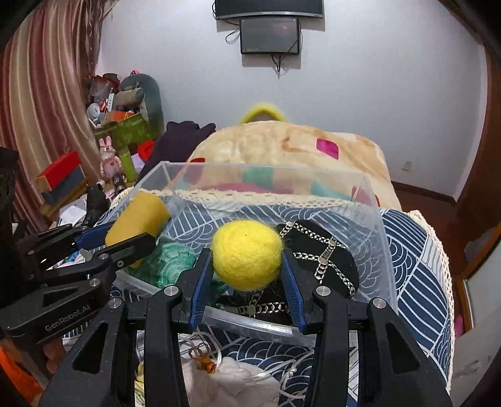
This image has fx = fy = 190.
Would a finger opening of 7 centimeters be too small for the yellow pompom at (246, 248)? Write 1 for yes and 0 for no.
0

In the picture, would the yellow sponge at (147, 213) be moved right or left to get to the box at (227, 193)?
right

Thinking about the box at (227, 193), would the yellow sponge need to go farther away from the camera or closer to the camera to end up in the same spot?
farther

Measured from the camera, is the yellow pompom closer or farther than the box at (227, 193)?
closer

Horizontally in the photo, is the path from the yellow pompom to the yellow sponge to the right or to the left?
left

